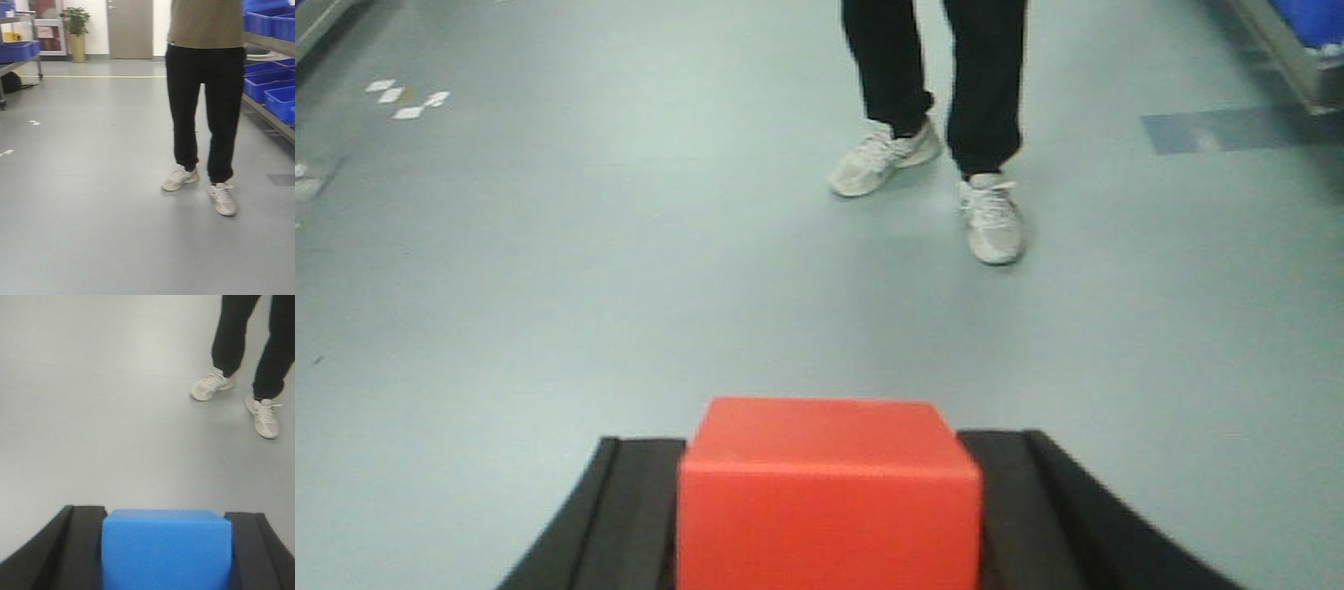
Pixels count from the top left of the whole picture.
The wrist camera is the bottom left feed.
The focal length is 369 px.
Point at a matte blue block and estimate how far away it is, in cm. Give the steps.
Pixel: (165, 580)
Edges: (103, 580), (228, 581)
Span in pixels = √((228 - 103)² + (581 - 580)²) = 125 px
Real span ≈ 3.4 cm
Distance = focal length · real span / span in pixels = 369 · 3.4 / 125 = 10.0 cm
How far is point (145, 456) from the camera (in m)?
1.464
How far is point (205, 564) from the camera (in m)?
0.100
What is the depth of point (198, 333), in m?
2.245
